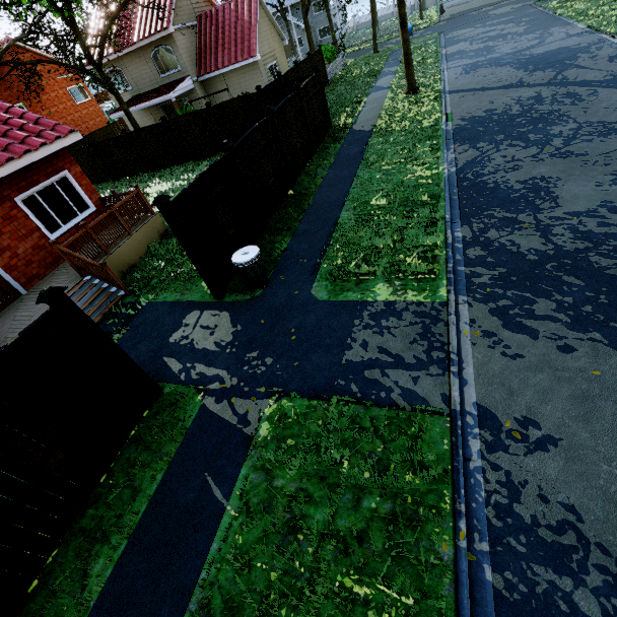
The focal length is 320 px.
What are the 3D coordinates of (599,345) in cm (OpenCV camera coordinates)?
(409, 52, 458)

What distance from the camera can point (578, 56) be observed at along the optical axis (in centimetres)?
1394

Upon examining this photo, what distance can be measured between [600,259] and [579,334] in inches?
74.3

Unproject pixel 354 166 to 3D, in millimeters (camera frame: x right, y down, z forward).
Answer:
(1663, -5091, 11720)

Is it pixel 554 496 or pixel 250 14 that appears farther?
pixel 250 14

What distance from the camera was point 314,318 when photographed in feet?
21.3

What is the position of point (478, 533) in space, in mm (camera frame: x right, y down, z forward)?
(1828, 2419, 3489)

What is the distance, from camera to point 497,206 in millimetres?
7691

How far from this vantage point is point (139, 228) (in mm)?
10805

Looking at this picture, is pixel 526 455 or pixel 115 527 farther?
pixel 115 527

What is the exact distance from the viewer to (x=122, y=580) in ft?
13.1

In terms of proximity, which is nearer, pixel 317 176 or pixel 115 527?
pixel 115 527

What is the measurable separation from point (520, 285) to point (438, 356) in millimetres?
2124

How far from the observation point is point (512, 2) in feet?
101

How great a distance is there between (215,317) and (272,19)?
28.5 metres

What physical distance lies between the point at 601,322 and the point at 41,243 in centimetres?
1367

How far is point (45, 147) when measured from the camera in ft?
31.1

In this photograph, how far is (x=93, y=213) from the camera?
11.4 meters

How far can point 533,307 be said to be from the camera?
17.5 feet

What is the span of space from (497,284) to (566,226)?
2.17 meters

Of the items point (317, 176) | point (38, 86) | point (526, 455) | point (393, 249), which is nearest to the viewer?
point (526, 455)

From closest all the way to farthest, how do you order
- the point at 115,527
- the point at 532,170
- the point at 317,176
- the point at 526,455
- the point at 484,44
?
the point at 526,455 < the point at 115,527 < the point at 532,170 < the point at 317,176 < the point at 484,44

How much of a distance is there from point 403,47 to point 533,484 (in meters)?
19.2
